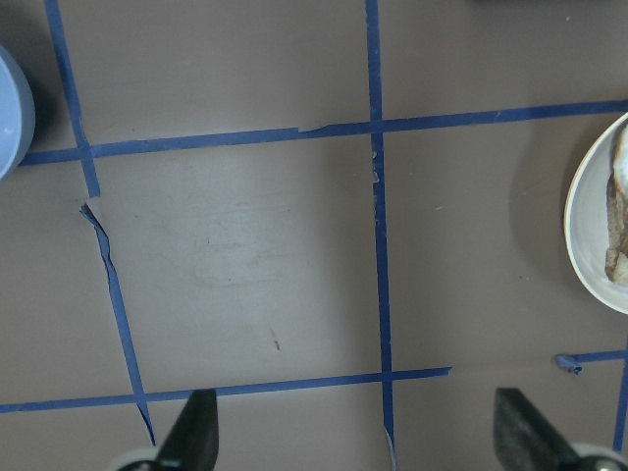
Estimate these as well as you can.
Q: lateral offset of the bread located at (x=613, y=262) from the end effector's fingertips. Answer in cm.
24.8 cm right.
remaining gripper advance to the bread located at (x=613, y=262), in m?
0.238 m.
